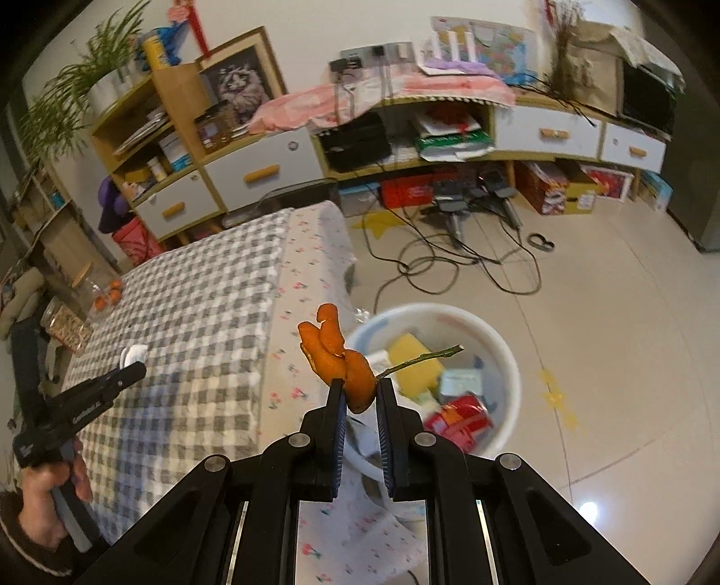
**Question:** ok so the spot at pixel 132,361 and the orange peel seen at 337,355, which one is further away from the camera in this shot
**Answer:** spot at pixel 132,361

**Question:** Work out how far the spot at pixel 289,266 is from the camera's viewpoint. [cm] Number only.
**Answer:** 38.3

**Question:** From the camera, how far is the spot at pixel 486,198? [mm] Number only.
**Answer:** 777

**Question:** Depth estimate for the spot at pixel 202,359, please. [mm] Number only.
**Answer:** 310

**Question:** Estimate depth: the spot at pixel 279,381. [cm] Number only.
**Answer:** 27.5

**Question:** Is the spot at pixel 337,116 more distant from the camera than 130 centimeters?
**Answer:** No.

